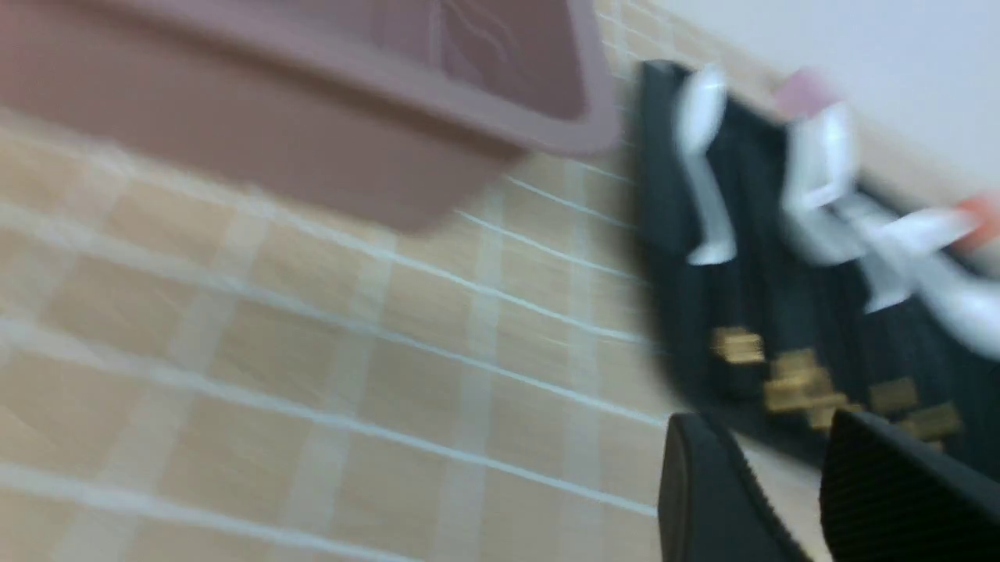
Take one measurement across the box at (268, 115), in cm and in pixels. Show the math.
True span ≈ 20.1 cm
Edge pixels: (33, 115), (620, 115)
Span in the image = 620 − 33 = 587 px
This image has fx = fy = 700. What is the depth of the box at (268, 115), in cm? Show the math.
Distance = focal length × true span / span in the image = 700 × 20.1 / 587 = 24.0 cm
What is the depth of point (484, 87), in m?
0.340
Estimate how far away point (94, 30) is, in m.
0.198
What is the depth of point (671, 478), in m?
0.109
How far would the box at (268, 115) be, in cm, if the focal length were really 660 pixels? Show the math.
Distance = focal length × true span / span in the image = 660 × 20.1 / 587 = 22.6 cm
